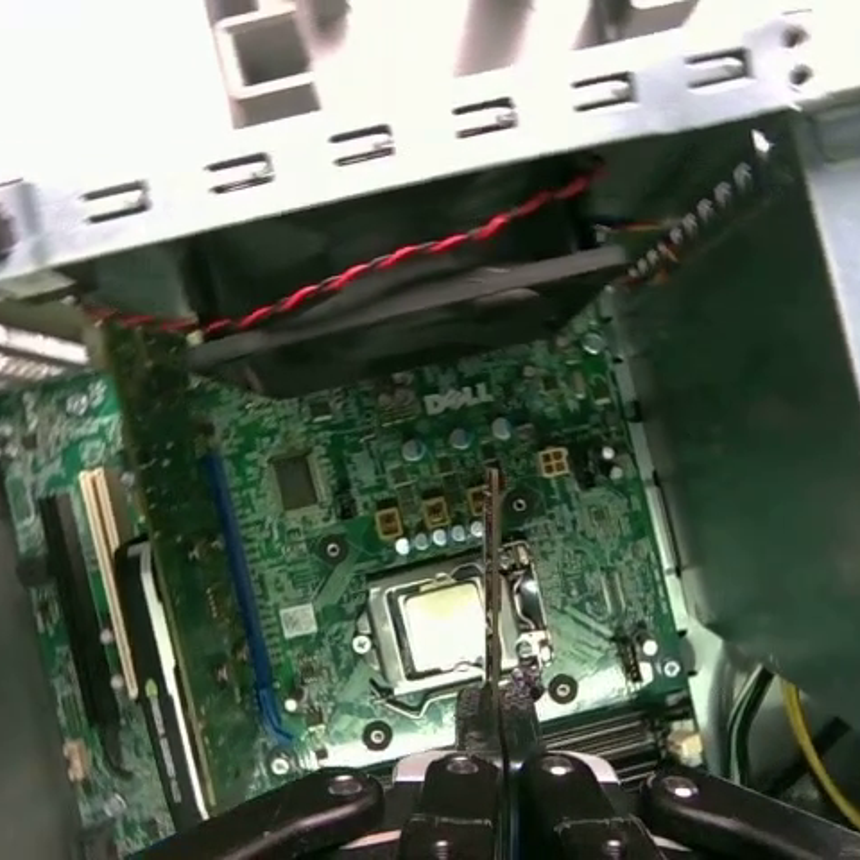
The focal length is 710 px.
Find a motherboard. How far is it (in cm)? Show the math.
Location: (251, 568)
Endpoints: (34, 611), (639, 467)
Span in pixels = √((639 - 34)² + (611 - 467)²) = 622 px
True span ≈ 24.4 cm
Depth = focal length · true span / span in pixels = 710 · 24.4 / 622 = 27.9 cm
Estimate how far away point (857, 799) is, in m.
0.292
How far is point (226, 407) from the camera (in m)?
0.279
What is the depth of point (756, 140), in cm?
15.4
